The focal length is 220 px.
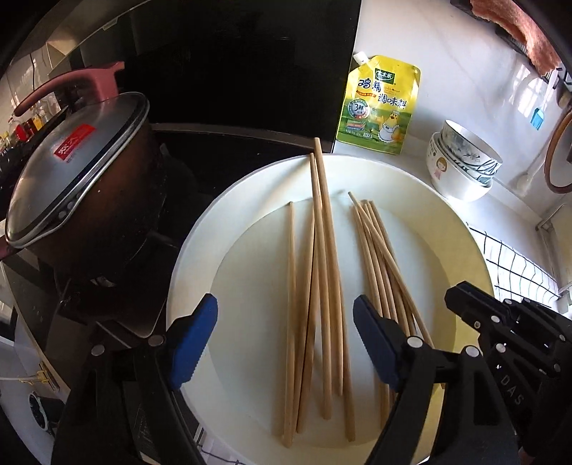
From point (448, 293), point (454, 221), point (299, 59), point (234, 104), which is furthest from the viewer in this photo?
point (234, 104)

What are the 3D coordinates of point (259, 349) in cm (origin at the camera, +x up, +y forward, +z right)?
(-9.1, 16.6, -2.2)

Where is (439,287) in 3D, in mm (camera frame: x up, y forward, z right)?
(-53, 199, 173)

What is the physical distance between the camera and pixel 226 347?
164 mm

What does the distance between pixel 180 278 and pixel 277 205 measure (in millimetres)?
129

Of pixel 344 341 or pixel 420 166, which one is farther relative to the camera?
pixel 420 166

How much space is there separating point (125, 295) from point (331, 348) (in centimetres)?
21.5

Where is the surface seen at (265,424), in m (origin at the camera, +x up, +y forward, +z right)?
(-0.151, 0.131, -0.017)

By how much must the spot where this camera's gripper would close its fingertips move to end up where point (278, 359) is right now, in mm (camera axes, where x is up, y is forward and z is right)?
(-64, 31, -6)

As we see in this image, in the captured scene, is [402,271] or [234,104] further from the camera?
[234,104]

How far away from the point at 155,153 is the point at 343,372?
0.256 meters

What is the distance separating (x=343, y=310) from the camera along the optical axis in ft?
0.598

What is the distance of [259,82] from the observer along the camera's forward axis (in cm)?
26.5

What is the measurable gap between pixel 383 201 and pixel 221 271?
194mm

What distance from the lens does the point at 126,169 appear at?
0.122m

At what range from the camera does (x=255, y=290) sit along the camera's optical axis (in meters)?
0.191

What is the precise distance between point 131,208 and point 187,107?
0.293 meters

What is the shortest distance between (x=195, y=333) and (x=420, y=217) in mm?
247

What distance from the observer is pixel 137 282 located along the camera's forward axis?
191 millimetres

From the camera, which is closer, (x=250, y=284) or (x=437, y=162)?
(x=250, y=284)

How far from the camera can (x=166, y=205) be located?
19.8cm

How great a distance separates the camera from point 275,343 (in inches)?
6.65

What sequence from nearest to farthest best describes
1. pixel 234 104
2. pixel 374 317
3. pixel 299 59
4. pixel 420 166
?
pixel 374 317 → pixel 299 59 → pixel 234 104 → pixel 420 166

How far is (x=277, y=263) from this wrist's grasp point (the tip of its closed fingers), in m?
0.076

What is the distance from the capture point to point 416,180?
198 mm

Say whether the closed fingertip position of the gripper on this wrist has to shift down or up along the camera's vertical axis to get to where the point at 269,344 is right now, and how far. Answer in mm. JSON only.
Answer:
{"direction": "down", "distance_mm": 52}

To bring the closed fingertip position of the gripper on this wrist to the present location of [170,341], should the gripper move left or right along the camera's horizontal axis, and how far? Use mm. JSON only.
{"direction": "left", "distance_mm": 45}
